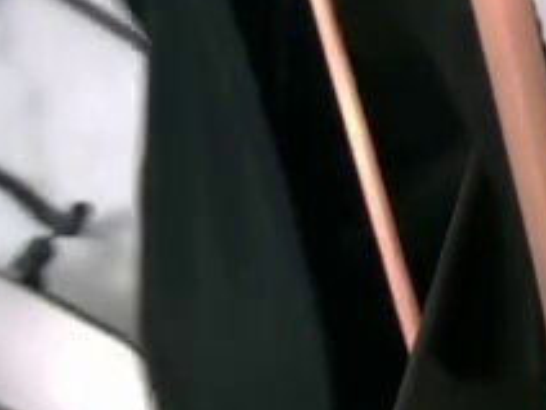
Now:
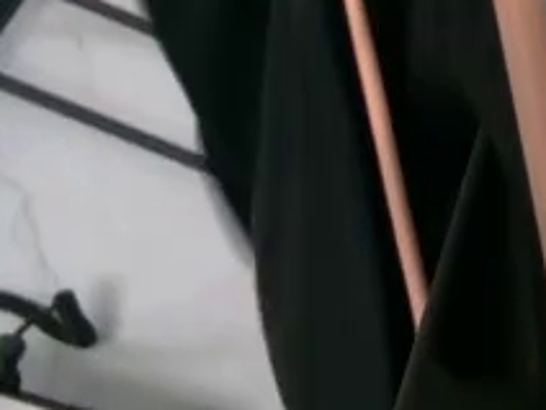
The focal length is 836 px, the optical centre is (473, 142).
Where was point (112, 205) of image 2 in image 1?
[116, 106]
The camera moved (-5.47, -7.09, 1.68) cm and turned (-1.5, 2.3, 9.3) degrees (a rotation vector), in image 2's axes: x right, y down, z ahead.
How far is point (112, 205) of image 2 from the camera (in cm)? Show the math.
Match in image 1: (116, 106)
Lens distortion: small
With the camera's turn undone = (116, 106) rotated by (1.5, -2.3, -9.3) degrees = (73, 145)
Disparity in y = 145 - 205 = -60 px
Pixels from centre = 145 - 142 = 3 px
Depth = (focal length * move down - pixels from centre * move ahead) / disparity = (836 * (-7.09) - 3 * 1.68) / (-60) = (-5927.24 - 5.04) / (-60) = -5932.28 / (-60) = 98.9 cm
